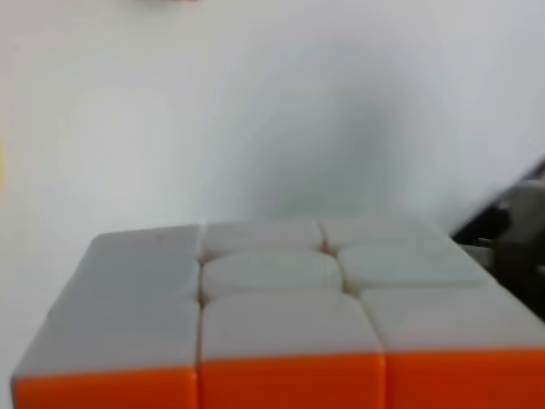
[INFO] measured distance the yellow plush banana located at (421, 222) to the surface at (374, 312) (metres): can't see any yellow plush banana
